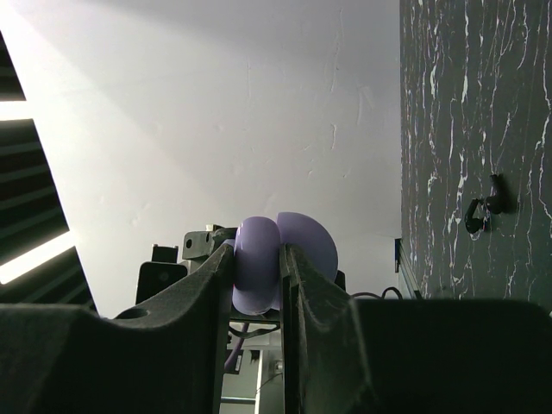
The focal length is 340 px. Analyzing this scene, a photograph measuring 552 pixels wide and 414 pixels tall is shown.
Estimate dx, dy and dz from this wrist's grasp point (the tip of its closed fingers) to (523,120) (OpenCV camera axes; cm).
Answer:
(17.8, -7.9, 8.2)

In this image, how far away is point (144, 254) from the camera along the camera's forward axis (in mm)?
972

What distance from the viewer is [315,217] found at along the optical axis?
843 mm

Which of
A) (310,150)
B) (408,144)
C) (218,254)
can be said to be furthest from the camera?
(310,150)

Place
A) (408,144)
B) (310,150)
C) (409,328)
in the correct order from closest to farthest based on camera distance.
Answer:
(409,328) < (408,144) < (310,150)

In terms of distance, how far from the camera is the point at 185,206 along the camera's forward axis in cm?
89.6

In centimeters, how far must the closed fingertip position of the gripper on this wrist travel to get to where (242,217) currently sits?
73.3

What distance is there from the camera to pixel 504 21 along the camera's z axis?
24.9 cm

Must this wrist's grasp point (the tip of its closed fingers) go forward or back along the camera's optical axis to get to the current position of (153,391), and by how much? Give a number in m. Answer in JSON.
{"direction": "back", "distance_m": 0.096}

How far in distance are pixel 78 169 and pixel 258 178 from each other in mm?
503

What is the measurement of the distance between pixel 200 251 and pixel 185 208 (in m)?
0.664

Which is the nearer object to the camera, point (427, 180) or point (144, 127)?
point (427, 180)

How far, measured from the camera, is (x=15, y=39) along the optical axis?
823 mm

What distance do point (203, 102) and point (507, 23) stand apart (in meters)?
0.657

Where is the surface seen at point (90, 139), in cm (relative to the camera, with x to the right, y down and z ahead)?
(-48.4, -18.5, 87.8)

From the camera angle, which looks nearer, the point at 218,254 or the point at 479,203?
the point at 218,254

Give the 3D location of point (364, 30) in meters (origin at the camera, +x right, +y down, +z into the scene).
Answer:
(0.179, -0.367, 0.687)

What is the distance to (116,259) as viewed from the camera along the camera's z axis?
39.20 inches

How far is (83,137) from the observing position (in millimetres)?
880

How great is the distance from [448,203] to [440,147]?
7.5 centimetres

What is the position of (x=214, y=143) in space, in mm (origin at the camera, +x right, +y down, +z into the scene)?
(-151, -162, 824)

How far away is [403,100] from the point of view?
2.206ft

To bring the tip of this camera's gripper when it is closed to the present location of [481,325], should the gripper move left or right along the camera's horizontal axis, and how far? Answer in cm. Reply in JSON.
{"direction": "right", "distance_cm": 2.8}

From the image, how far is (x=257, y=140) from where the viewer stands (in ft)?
2.634

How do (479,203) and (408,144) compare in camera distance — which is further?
(408,144)

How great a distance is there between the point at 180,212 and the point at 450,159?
690 mm

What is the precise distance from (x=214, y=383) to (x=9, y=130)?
2.321m
